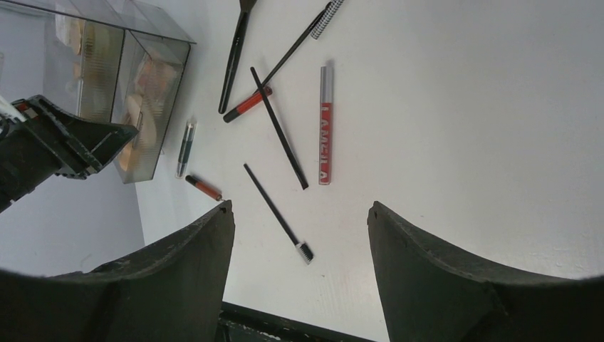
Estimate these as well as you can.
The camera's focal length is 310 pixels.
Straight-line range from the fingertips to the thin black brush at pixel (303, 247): 10 in.
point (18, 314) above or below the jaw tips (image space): Below.
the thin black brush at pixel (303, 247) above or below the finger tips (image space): Below.
